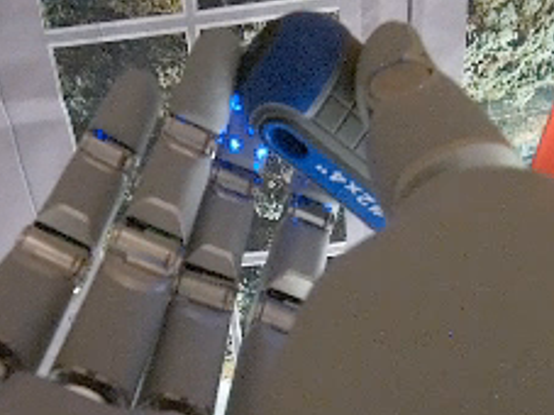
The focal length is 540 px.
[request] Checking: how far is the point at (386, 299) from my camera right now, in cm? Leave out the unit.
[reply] 5.9
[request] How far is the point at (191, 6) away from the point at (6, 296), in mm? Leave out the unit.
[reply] 379
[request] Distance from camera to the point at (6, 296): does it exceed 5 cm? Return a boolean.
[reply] true
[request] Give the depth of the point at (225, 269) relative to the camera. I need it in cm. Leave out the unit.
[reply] 13.0
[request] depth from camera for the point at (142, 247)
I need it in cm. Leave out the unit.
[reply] 11.8
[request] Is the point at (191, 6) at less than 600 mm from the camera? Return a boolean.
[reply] true
